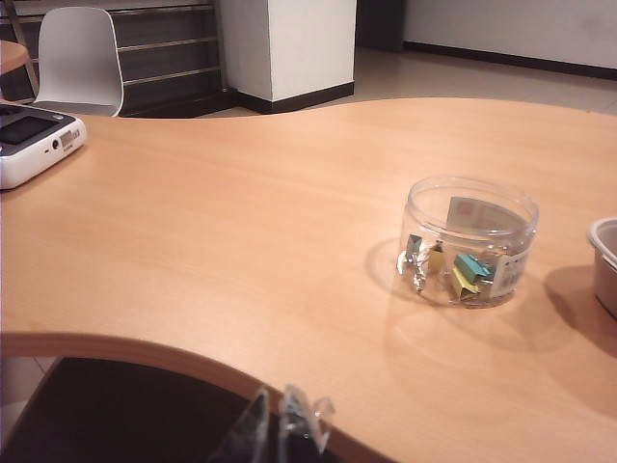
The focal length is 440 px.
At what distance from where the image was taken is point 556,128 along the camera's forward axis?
68.1 cm

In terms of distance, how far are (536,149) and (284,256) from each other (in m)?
0.418

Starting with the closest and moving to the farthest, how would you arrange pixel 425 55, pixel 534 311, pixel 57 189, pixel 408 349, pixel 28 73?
pixel 408 349 < pixel 534 311 < pixel 57 189 < pixel 28 73 < pixel 425 55

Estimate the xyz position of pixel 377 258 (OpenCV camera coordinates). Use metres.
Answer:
(0.053, 0.023, 0.381)

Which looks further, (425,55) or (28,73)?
(425,55)

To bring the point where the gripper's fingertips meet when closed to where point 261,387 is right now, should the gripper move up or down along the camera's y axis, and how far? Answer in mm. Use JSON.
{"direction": "down", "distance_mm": 58}

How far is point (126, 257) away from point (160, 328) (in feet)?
0.338

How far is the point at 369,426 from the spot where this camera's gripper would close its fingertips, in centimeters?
17.1

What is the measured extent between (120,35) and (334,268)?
119.36 inches

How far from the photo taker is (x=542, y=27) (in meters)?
4.117

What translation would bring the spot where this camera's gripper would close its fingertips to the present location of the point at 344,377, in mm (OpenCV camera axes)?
(27, 53, 178)

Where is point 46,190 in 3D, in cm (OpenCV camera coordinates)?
(-30.2, -4.7, 49.3)

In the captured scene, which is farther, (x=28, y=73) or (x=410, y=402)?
(x=28, y=73)

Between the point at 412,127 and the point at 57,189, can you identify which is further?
the point at 412,127

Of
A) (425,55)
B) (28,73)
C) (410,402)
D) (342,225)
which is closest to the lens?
(410,402)

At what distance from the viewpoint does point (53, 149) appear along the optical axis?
0.524 metres

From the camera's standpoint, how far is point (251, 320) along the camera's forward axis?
12.40 inches

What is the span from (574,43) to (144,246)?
15.571ft

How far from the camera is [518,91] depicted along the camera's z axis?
3570 millimetres

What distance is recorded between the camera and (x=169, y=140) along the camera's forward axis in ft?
2.074

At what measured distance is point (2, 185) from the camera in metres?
0.467

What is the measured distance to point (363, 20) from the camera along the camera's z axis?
5.156m

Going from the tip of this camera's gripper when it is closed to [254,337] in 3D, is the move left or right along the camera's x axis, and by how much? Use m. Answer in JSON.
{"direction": "left", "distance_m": 0.034}

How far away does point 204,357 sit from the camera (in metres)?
0.286

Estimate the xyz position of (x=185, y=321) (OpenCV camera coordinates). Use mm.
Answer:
(-94, 64, 315)

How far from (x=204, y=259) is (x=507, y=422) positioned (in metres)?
0.256

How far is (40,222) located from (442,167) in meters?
0.451
